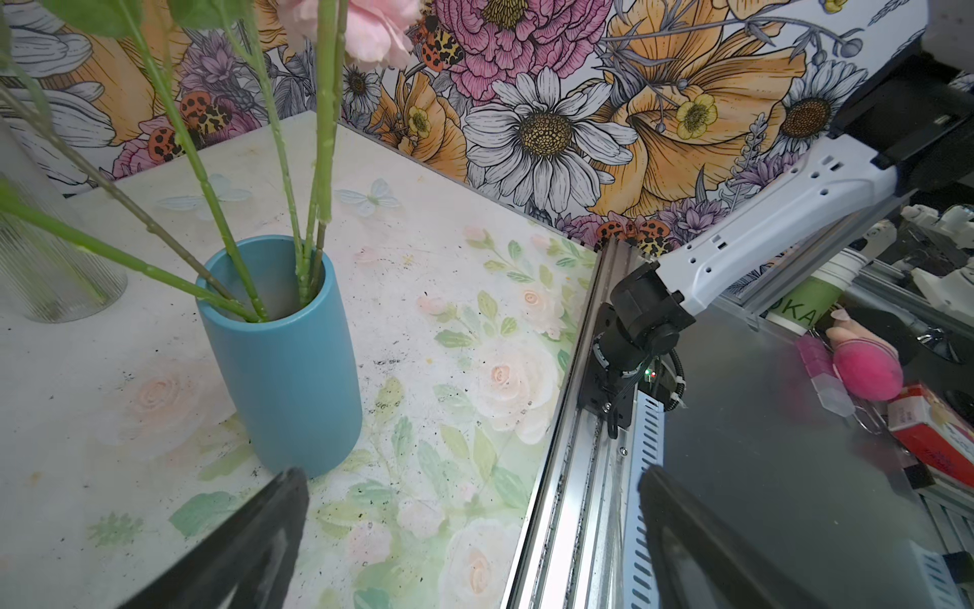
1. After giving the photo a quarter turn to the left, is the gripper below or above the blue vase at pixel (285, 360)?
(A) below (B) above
B
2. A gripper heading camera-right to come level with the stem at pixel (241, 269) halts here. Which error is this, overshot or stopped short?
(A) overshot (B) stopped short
A
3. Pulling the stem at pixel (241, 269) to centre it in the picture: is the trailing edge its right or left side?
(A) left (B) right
A
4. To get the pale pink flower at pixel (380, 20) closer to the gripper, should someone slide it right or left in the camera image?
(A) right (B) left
A
